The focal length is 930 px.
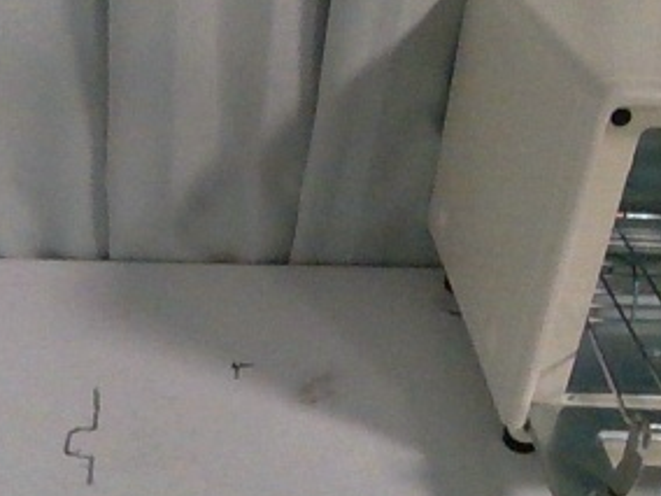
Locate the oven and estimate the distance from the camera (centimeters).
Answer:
[559,159], 40.8 centimeters

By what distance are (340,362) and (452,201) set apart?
0.11 m

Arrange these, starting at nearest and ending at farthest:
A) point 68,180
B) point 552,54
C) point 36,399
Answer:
point 552,54
point 36,399
point 68,180

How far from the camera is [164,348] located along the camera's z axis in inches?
20.57

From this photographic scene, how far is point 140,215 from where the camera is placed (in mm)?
573

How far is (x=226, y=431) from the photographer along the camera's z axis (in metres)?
0.48

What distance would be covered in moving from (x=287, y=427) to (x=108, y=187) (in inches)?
7.31

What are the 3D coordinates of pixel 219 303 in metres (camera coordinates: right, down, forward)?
(-0.068, 0.034, 0.561)

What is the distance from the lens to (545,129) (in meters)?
0.42

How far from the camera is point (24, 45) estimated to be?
1.644 feet

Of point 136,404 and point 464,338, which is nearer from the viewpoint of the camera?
point 136,404

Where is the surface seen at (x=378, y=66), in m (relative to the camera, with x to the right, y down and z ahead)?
(0.025, -0.102, 0.532)

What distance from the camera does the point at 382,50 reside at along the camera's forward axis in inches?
20.74

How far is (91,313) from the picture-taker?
21.26 inches

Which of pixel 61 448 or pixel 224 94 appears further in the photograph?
pixel 224 94

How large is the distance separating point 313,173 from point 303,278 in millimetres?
70

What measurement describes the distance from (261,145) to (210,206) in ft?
0.17

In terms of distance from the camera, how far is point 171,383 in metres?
0.50
